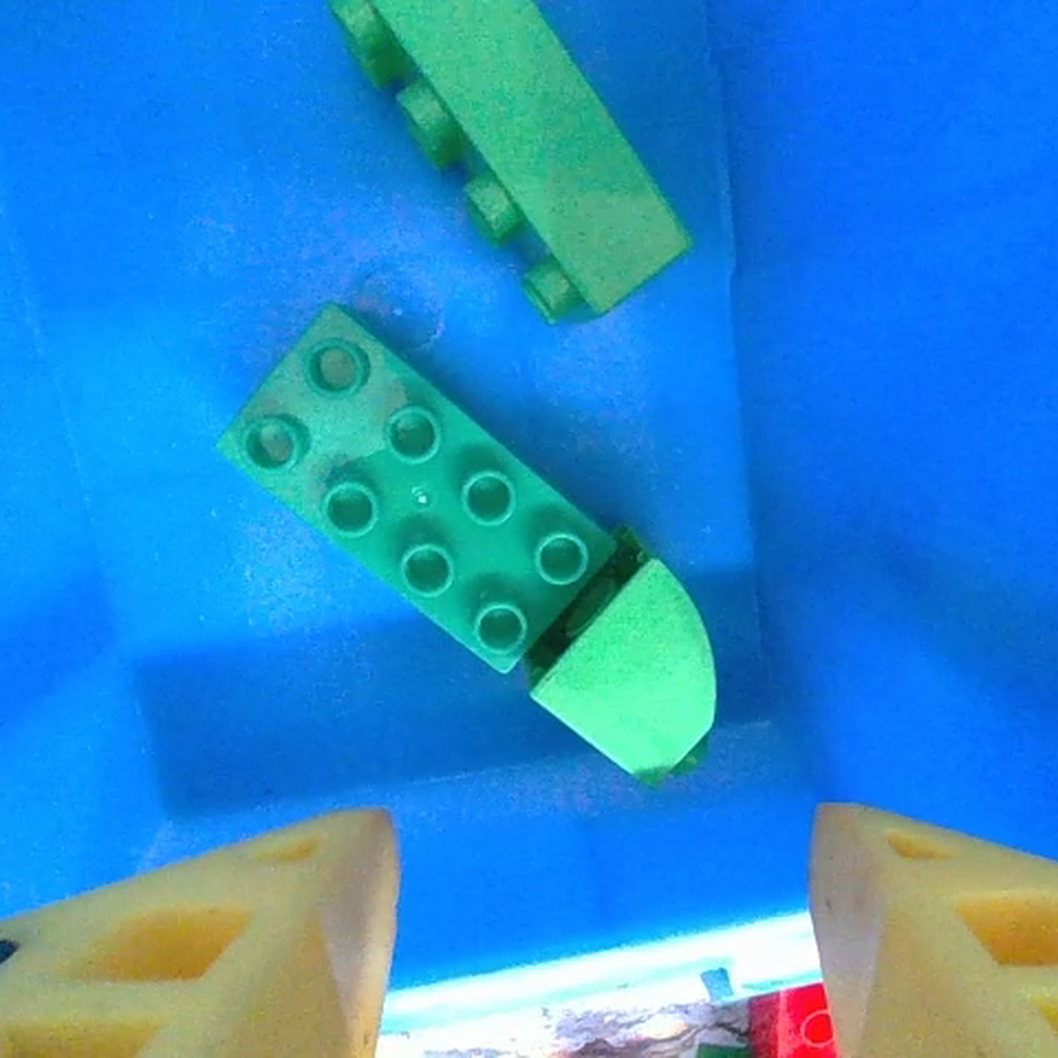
Prompt: Quick one: is the long green brick at [344, 430] under 6.6 centimeters wide?
Response: yes

Prompt: How long is the long green brick at [344, 430], measured along its longest visible side? Reply in plain English.
Response: It comes to about 6.2 centimeters.

Prompt: Camera-to-long green brick at [344, 430] range? Reply in plain English.
Response: Roughly 14.5 centimeters.

